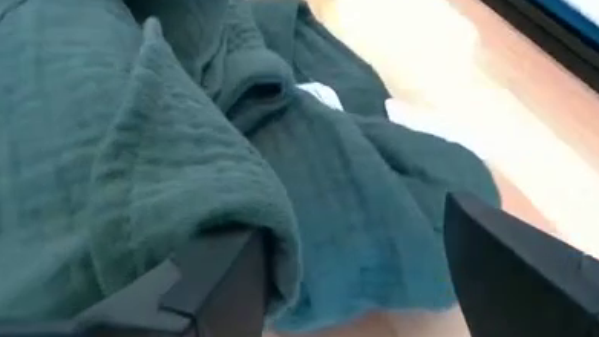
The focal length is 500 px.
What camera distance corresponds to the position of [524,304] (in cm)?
7.4

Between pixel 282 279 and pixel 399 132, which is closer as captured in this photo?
pixel 282 279

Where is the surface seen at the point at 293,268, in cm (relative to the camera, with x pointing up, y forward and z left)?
(-2.0, 10.1, 0.1)

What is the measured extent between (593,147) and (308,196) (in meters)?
0.18

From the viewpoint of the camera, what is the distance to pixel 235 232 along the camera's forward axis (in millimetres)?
84

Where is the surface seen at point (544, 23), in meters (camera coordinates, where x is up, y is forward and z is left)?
(0.093, 0.310, -0.157)

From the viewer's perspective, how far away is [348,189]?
166 mm

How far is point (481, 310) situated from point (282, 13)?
0.23 metres

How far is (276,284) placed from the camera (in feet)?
0.33

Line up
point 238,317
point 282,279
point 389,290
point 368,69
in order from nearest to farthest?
1. point 238,317
2. point 282,279
3. point 389,290
4. point 368,69

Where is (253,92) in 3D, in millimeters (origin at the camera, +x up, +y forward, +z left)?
(27, 174, 16)

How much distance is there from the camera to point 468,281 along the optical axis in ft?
0.31

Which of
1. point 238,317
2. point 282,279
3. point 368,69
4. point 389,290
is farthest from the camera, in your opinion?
point 368,69

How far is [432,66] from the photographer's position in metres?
0.29

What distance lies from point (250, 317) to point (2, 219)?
74 millimetres

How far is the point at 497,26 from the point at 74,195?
0.30 m

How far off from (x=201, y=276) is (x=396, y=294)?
10.6cm

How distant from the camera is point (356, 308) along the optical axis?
16.5 centimetres

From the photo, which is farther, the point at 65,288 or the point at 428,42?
the point at 428,42

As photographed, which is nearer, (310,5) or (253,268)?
(253,268)

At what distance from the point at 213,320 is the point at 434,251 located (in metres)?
0.11

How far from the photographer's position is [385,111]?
0.27 m

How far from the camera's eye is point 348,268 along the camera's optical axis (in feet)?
0.53
